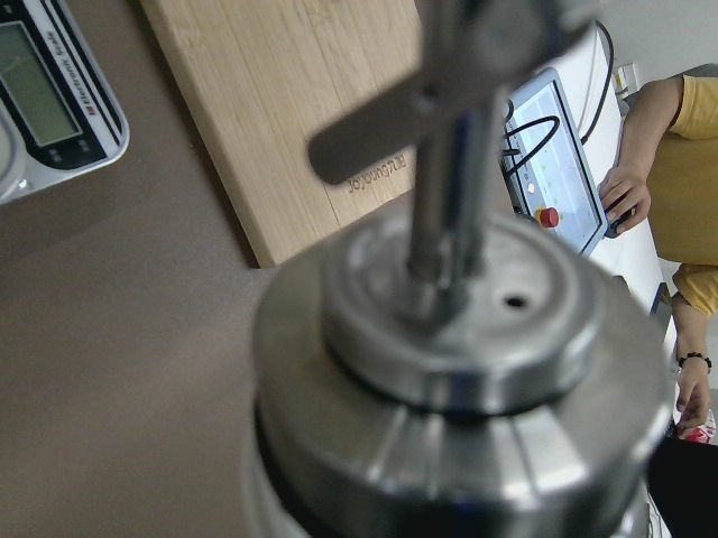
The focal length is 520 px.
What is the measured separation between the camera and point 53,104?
0.243m

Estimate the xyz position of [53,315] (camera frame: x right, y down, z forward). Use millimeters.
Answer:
(-152, 24, 256)

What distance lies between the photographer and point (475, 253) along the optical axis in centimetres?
10.6

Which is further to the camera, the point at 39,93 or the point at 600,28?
the point at 600,28

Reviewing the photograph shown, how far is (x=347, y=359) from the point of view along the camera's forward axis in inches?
4.12

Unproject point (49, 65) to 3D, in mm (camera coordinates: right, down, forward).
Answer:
(-146, -95, 243)

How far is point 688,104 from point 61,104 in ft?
4.013

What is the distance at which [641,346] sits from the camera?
0.361 feet

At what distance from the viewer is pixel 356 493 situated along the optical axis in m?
0.095

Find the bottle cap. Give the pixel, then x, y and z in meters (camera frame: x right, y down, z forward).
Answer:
(449, 371), at (0.016, 0.019, 0.096)

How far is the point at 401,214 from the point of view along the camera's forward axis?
4.93 inches

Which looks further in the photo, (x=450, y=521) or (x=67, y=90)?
(x=67, y=90)

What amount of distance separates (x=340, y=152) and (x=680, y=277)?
1.460 m

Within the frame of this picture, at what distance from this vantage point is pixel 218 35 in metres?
0.312

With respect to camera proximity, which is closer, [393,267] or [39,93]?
[393,267]

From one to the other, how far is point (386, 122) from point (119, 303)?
0.762 feet

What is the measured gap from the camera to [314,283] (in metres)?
0.121
